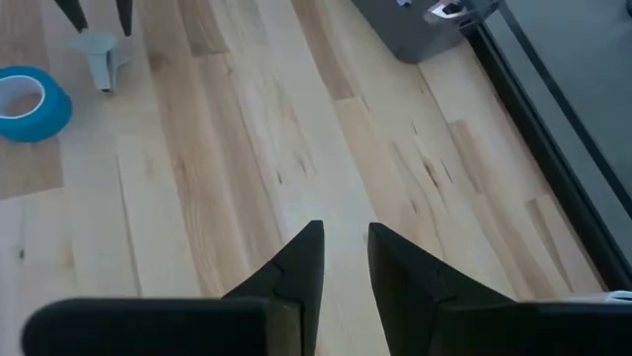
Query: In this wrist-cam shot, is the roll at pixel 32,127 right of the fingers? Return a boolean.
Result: False
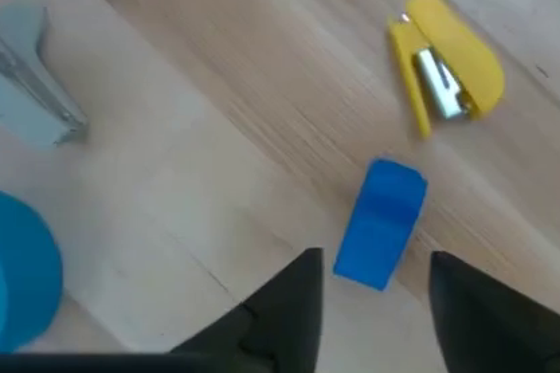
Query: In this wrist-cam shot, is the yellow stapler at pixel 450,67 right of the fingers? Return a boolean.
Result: True
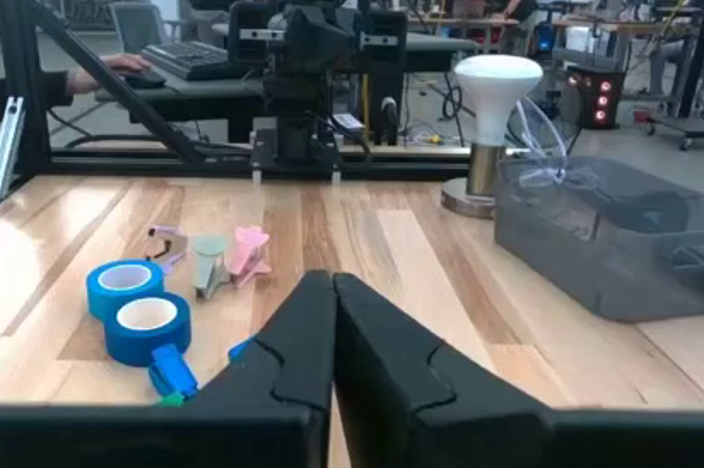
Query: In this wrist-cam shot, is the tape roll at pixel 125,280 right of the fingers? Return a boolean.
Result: False
